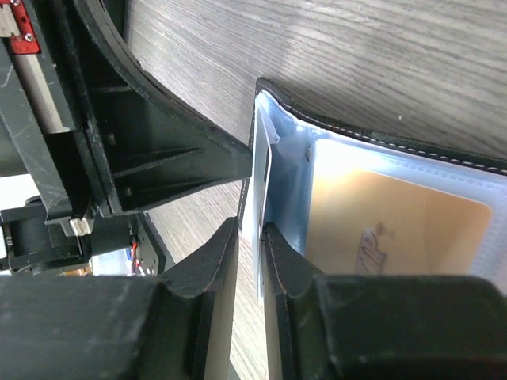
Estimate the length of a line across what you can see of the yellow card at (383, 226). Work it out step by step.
Physical size: about 6.1 cm
Opposite edges: (310, 215), (480, 242)
Apparent size = sqrt((480 - 310)^2 + (242 - 215)^2) = 172 px
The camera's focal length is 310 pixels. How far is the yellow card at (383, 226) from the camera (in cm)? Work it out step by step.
Distance from the camera = focal length * physical size / apparent size = 310 * 6.1 / 172 = 11.0 cm
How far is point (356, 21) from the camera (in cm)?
12.8
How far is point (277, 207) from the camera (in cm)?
14.8
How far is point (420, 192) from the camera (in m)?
0.106
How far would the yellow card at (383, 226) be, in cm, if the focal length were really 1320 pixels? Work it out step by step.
Distance from the camera = focal length * physical size / apparent size = 1320 * 6.1 / 172 = 46.8 cm
